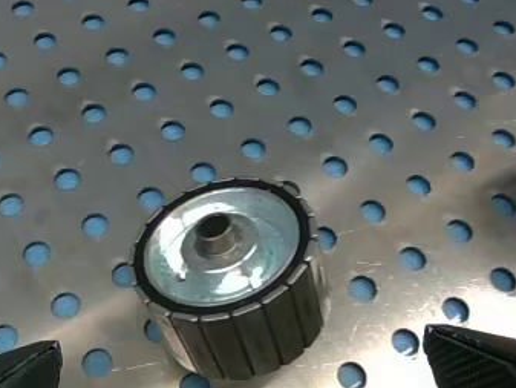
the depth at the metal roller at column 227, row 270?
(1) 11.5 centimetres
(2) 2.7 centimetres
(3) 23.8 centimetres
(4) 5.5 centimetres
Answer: (1) 11.5 centimetres
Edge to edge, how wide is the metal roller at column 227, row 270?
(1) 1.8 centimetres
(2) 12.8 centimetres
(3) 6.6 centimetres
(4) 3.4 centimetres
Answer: (4) 3.4 centimetres
